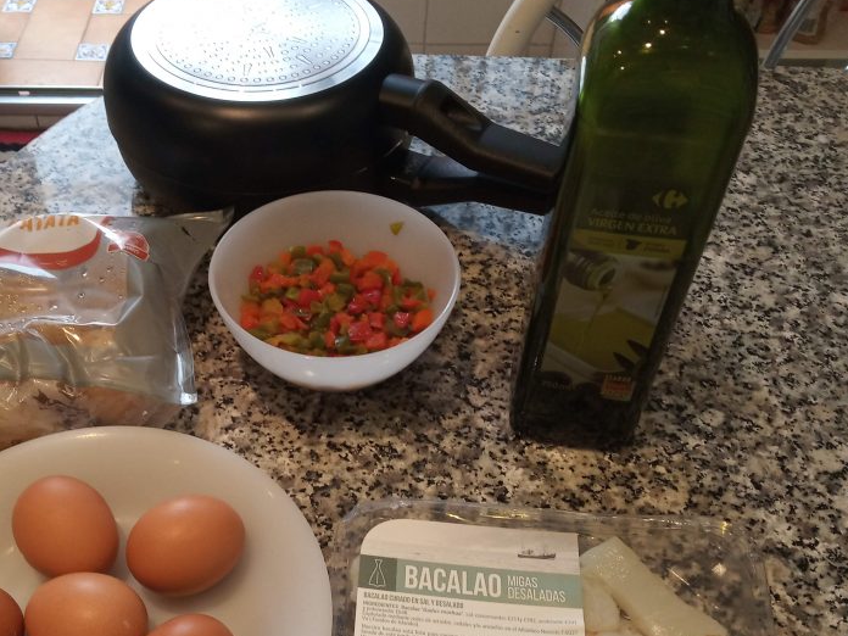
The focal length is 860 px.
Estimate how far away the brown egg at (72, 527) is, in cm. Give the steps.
Endpoints: (12, 529), (118, 529)
Actual size ≈ 7.2 cm
Size in the image = 118 - 12 = 106 px
Depth = focal length · actual size / size in the image = 860 · 7.2 / 106 = 58.4 cm
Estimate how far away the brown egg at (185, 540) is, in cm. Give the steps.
Endpoints: (125, 546), (245, 546)
Actual size ≈ 8.0 cm
Size in the image = 245 - 125 = 120 px
Depth = focal length · actual size / size in the image = 860 · 8.0 / 120 = 57.3 cm
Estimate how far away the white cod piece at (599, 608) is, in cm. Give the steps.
Endpoints: (591, 577), (593, 633)
Actual size ≈ 3.7 cm
Size in the image = √((593 - 591)² + (633 - 577)²) = 56 px
Depth = focal length · actual size / size in the image = 860 · 3.7 / 56 = 56.8 cm
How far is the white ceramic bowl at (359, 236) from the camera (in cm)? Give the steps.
Endpoints: (209, 287), (460, 287)
Actual size ≈ 22.4 cm
Size in the image = 460 - 209 = 251 px
Depth = focal length · actual size / size in the image = 860 · 22.4 / 251 = 76.7 cm
